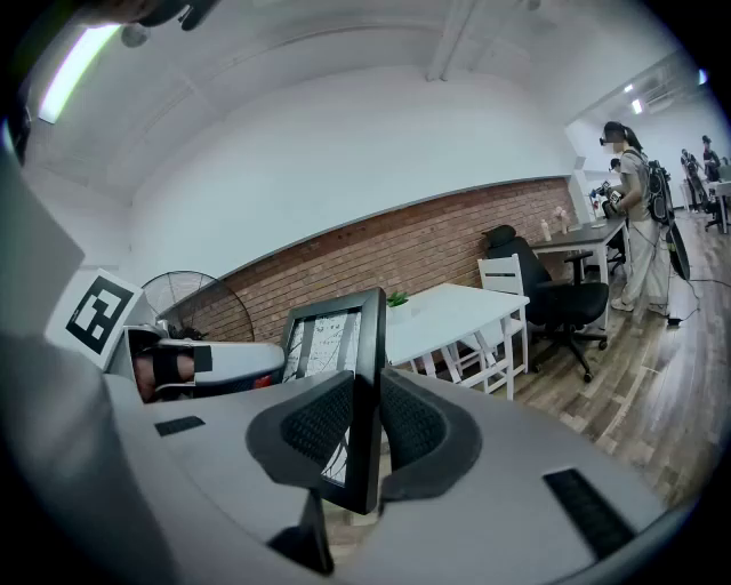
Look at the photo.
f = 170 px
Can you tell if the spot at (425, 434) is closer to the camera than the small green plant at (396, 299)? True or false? True
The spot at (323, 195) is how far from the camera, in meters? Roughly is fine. Approximately 1.14 meters
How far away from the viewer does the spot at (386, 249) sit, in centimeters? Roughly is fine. Approximately 132 centimeters
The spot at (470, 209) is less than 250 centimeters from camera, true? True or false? True
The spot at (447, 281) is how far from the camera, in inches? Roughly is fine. Approximately 53 inches
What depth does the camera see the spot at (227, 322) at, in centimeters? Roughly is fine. Approximately 128 centimeters
